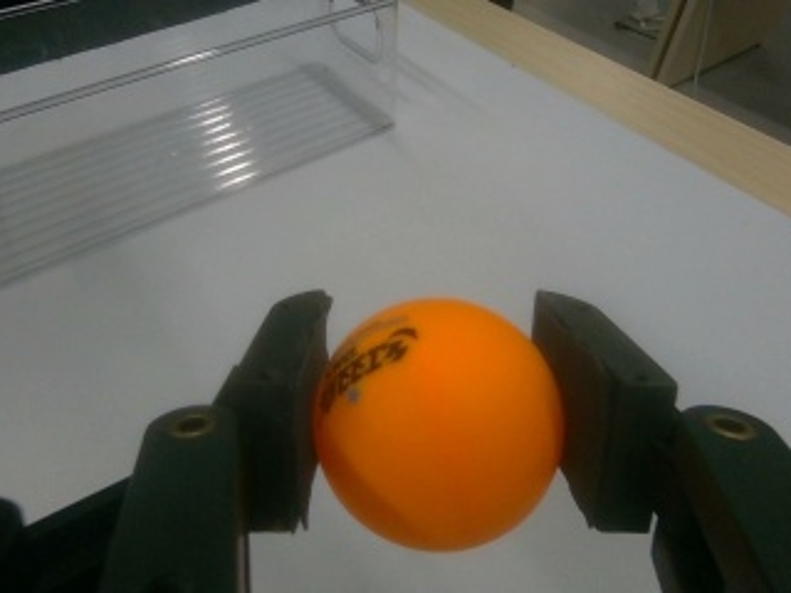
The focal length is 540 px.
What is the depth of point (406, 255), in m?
0.251
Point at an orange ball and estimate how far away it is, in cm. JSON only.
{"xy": [441, 421], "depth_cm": 6.9}
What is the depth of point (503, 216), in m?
0.268
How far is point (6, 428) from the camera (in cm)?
19.7
